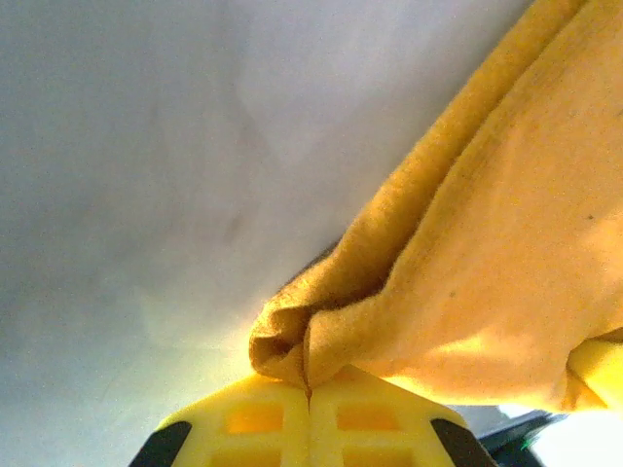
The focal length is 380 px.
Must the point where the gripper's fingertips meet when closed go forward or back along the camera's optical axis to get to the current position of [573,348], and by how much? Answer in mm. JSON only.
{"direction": "forward", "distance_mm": 85}

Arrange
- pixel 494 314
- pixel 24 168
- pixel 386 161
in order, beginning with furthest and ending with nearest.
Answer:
1. pixel 494 314
2. pixel 386 161
3. pixel 24 168

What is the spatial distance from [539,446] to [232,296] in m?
0.495

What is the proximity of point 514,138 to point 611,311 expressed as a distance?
149mm

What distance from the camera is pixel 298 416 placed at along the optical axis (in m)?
0.064

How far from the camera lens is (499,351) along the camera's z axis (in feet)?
0.420

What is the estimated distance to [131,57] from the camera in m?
0.041

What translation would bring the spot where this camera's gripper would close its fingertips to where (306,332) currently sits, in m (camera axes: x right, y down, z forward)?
(-0.001, -0.014, -0.011)

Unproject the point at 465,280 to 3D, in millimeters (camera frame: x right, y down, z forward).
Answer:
(38, 11, 91)

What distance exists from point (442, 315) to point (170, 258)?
2.66 inches

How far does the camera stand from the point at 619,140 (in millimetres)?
86

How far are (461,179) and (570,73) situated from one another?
0.025 m

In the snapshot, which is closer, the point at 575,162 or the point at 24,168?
the point at 24,168

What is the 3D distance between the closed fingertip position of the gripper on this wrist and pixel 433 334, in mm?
34

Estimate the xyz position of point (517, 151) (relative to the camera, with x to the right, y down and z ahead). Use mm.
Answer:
(41, -16, 73)

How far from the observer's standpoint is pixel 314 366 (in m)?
0.081

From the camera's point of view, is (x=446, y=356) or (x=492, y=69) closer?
(x=492, y=69)

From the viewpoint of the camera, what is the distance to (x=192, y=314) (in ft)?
0.238

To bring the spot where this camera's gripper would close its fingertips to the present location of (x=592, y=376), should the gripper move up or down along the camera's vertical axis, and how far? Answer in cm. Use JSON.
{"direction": "down", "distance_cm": 3.4}

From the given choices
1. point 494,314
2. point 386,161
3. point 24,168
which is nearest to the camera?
point 24,168

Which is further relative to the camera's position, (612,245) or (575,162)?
(612,245)

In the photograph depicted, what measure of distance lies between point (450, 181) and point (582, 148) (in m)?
0.037

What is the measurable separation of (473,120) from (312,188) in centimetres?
3.0

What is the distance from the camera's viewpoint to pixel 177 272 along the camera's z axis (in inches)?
2.51

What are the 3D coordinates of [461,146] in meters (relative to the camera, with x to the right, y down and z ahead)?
(0.028, -0.016, 0.068)

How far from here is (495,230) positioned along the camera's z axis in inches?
3.37

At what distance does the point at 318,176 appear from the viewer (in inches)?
2.48
